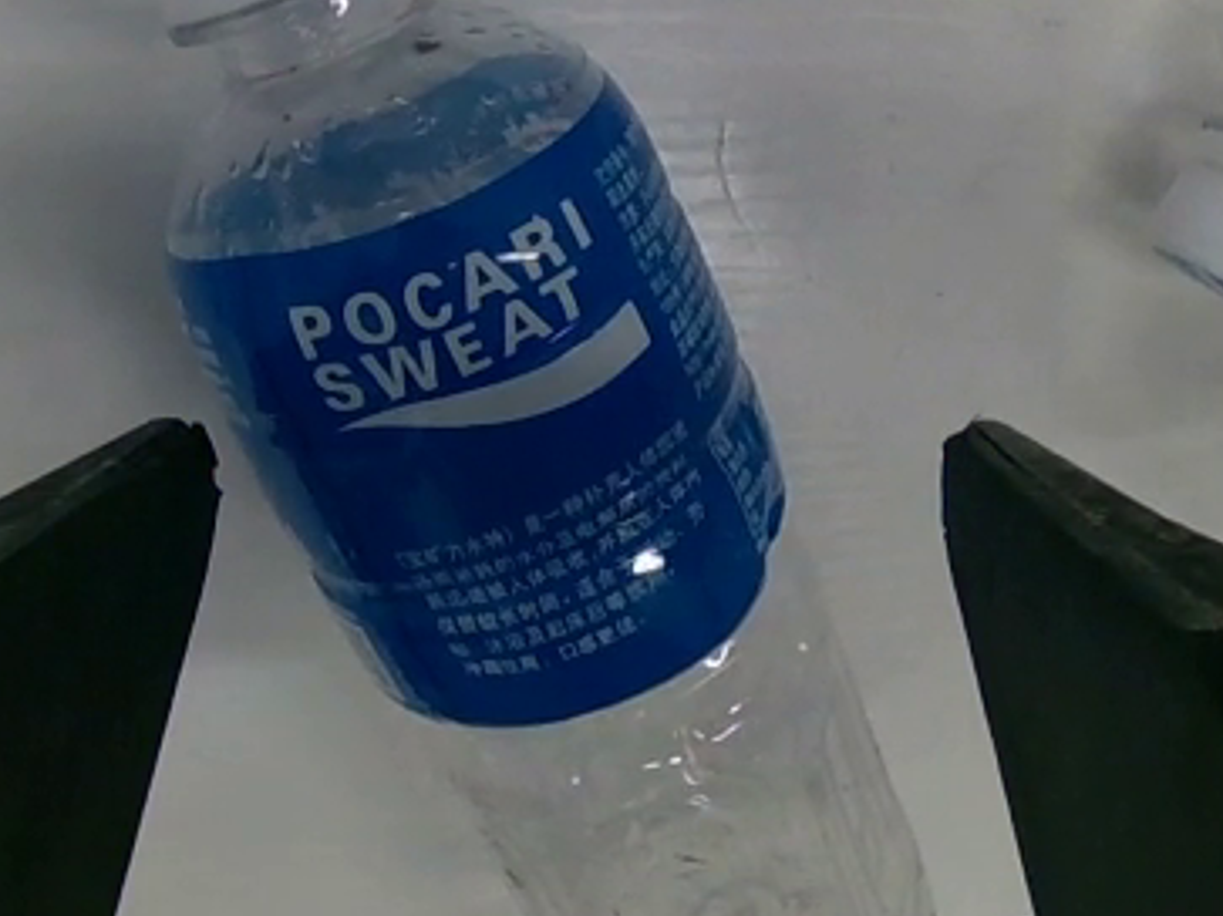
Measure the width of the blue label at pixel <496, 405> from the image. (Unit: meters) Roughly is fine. About 0.06 m across.
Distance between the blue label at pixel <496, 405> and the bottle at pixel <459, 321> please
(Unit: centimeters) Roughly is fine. About 1 cm apart.
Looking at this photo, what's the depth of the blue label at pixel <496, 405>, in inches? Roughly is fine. It's 6 in away.
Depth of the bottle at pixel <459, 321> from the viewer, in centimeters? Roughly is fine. I'd estimate 14 cm.
